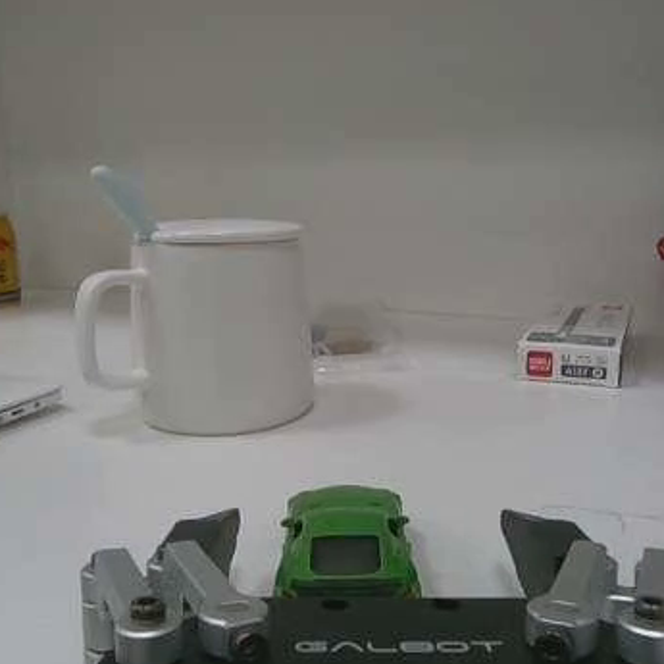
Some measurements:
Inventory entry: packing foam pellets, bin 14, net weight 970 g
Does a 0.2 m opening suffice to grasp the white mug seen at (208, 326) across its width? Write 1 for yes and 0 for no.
1
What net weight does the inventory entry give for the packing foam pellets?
970 g
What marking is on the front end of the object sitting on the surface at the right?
It has a red square label beside some dark printed text.
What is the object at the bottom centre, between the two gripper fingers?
It is a green toy car.
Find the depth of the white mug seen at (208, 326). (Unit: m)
around 0.343 m
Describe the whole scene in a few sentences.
A robot gripper faces a white surface with a green toy car right in front of it. Behind the car stand a white lidded mug with a pale blue handle sticking out and, to the right, a small printed box. Parts of other objects show at the left and right edges, against a plain pale wall.
